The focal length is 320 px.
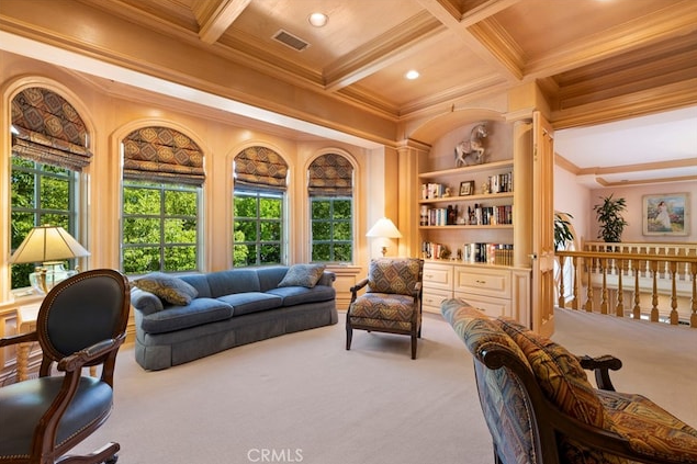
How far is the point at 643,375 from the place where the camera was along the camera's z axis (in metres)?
2.72

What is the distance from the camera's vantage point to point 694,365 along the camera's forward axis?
2903 mm

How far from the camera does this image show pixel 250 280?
4.09m

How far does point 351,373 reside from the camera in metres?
2.74

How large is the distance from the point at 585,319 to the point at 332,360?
3585 mm

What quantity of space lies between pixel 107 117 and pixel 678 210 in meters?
11.1

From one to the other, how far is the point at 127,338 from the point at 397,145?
4272 millimetres

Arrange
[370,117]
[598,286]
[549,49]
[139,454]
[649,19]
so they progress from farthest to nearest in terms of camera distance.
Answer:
1. [598,286]
2. [370,117]
3. [549,49]
4. [649,19]
5. [139,454]

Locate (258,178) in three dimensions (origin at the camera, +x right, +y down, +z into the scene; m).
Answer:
(-1.30, -0.78, 4.60)

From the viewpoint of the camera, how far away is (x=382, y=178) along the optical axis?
485 centimetres

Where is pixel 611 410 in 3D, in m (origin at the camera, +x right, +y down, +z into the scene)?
(1.10, 0.74, 1.33)

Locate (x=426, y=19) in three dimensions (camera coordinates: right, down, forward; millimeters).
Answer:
(660, -1806, 2695)

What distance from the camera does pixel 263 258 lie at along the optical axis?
4838 mm

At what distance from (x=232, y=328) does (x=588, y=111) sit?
4648 millimetres

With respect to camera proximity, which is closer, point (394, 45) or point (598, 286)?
point (394, 45)

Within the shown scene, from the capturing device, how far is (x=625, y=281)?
669cm

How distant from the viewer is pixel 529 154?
360 cm

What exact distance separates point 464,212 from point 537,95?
173cm

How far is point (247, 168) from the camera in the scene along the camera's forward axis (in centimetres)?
451

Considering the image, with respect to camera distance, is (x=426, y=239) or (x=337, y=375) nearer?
(x=337, y=375)

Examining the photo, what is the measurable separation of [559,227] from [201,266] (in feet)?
18.0

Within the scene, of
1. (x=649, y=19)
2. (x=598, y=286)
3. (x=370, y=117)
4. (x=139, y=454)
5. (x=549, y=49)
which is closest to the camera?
(x=139, y=454)
